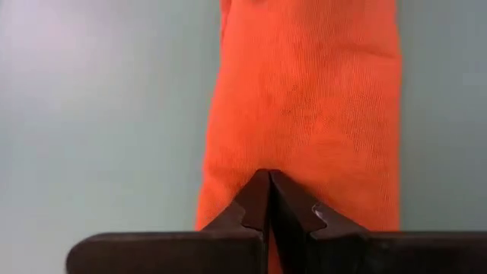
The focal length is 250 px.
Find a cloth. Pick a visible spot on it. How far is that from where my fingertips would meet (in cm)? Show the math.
Where the fingertips would meet: pixel (268, 182), depth ~ 11.0 cm
Cloth: pixel (303, 121), depth ~ 11.1 cm
Forward = object depth - fingertip depth = 11.1 - 11.0 = 0.1 cm
Right of the fingertips ~ 1.6 cm
Down from the fingertips ~ -2.7 cm
Distance = sqrt(forward**2 + right**2 + down**2) = sqrt(0.1**2 + 1.6**2 + (-2.7)**2) = 3.1 cm
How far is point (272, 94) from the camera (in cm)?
11.5
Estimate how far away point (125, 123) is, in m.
0.179
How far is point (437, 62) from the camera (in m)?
0.106
